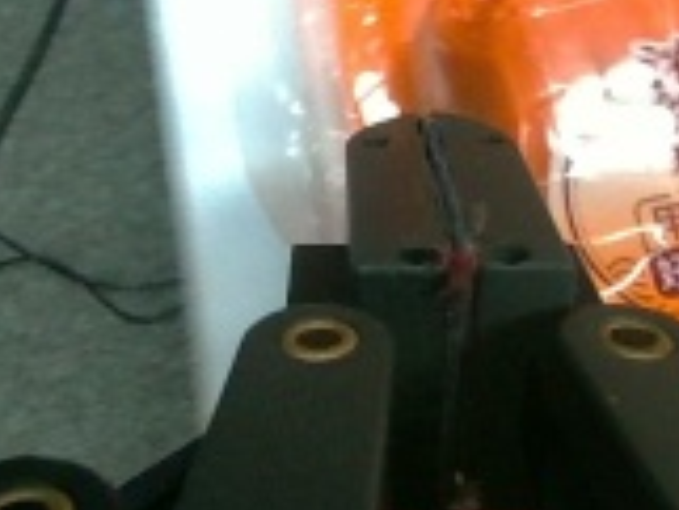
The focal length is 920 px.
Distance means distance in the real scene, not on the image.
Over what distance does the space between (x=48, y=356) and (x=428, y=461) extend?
81.1 cm

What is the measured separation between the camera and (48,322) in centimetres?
85.6

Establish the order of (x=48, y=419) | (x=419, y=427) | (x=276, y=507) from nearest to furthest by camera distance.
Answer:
(x=276, y=507) < (x=419, y=427) < (x=48, y=419)

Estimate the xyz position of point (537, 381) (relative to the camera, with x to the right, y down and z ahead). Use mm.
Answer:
(17, 11, 79)

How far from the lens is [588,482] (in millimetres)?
69

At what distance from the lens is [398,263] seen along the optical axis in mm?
80

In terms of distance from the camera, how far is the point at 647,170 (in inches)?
4.79

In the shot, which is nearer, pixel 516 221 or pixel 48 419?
pixel 516 221

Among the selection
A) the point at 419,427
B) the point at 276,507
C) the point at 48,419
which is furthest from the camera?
the point at 48,419

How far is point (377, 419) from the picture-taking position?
2.57 inches

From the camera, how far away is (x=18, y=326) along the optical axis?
0.853m

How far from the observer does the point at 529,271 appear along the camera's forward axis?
0.079 meters

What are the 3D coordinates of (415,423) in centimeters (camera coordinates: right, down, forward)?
(0.7, 1.5, 8.4)

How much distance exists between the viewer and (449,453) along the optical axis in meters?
0.084

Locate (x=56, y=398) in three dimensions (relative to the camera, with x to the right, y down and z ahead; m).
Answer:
(-0.253, 0.127, 0.833)

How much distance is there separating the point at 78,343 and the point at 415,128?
0.790m

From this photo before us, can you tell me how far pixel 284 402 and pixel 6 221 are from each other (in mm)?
880

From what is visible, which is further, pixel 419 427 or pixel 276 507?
pixel 419 427

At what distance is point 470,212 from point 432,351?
1.4cm

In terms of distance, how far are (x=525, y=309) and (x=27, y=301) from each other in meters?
0.841

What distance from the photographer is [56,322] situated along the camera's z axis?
33.70 inches
